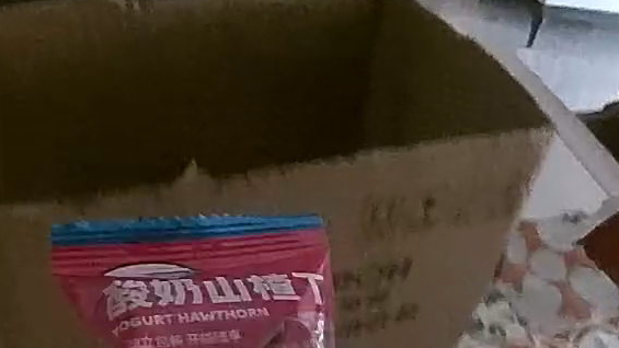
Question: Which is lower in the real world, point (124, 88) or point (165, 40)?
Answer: Point (124, 88).

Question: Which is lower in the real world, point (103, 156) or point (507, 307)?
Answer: Point (507, 307).

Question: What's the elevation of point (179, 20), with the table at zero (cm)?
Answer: Around 13.5 cm.

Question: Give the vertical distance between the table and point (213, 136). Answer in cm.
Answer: Around 6.2 cm.

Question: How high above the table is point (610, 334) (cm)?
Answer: Around 0.0 cm.

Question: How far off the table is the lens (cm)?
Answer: Around 29.5 cm.

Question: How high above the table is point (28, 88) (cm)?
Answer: Around 10.8 cm.

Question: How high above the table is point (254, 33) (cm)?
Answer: Around 12.4 cm.

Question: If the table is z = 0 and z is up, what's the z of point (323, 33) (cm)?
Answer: Around 12.1 cm.

